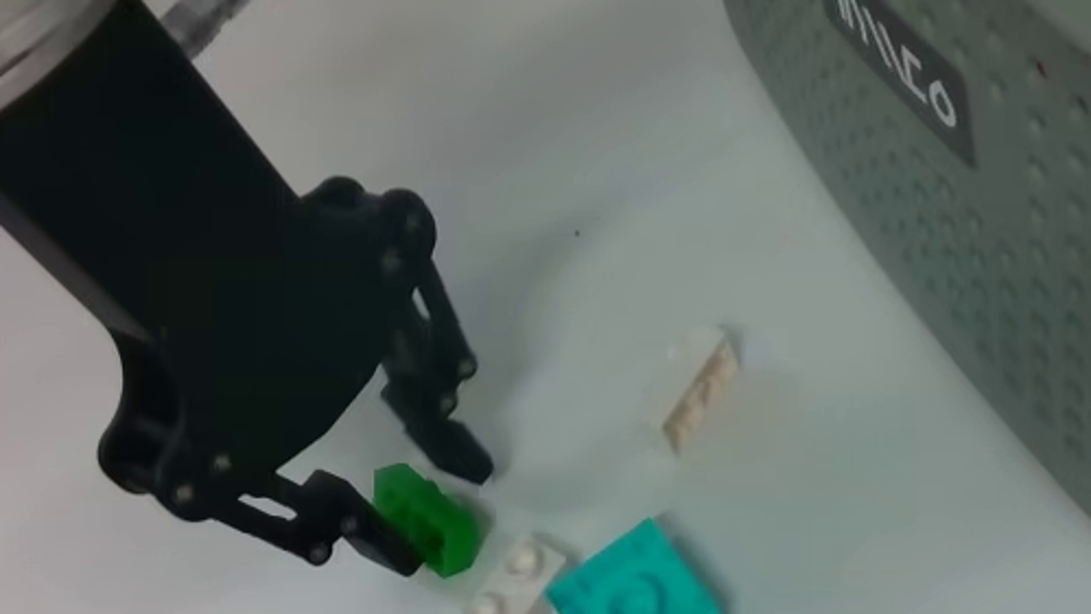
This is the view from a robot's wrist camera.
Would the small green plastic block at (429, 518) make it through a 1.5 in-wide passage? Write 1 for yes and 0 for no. 1
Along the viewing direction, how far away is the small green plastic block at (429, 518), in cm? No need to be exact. 34 cm.
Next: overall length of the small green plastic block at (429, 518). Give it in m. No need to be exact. 0.03 m.
